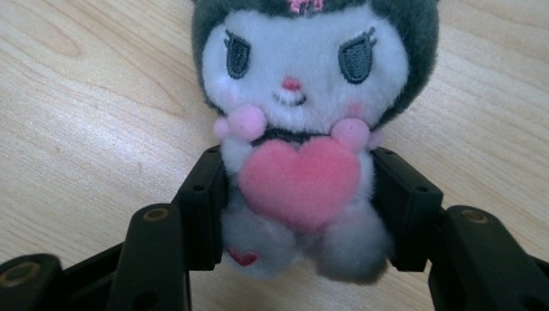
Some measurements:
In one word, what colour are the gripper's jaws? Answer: Black
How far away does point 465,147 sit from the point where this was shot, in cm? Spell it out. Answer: Twelve centimetres.
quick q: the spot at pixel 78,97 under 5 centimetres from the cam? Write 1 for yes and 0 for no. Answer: 0
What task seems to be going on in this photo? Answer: A gripper is grasping a small plush toy on a wooden surface.
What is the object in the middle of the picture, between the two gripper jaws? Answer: A plush toy
